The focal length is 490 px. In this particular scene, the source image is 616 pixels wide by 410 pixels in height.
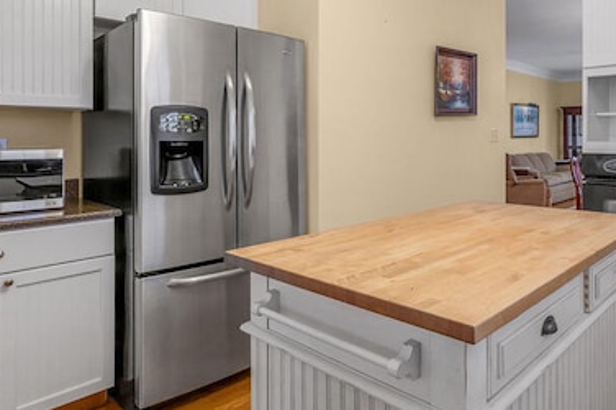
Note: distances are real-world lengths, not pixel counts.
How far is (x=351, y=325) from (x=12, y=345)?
165 centimetres

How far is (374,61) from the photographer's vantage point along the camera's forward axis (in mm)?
3042

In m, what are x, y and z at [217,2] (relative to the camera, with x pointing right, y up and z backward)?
(-0.53, 1.20, -2.88)

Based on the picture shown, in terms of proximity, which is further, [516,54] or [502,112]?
[516,54]

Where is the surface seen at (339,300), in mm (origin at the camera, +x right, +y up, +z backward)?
(74, -205, -1090)

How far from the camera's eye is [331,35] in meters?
2.77

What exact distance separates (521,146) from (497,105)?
6.07 m

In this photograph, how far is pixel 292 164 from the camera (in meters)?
2.73

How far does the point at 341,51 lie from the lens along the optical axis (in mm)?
2833

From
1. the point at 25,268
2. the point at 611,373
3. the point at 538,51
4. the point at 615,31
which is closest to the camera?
the point at 611,373

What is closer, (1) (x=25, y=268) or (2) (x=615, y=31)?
(1) (x=25, y=268)

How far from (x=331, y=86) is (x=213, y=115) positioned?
0.77 metres

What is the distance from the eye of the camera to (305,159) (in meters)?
2.81

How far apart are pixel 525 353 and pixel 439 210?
1.07 m

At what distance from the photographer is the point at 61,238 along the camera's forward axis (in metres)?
2.21

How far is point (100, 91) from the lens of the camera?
8.35 feet

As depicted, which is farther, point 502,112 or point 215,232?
point 502,112

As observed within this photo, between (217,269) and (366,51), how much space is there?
1.57 m

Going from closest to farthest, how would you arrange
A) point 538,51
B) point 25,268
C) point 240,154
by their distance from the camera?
point 25,268 < point 240,154 < point 538,51

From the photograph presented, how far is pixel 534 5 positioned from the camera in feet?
16.7

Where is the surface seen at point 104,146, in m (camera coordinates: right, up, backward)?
(-0.99, 0.30, -2.52)

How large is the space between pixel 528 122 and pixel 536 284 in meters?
9.61

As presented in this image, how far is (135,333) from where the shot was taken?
233cm
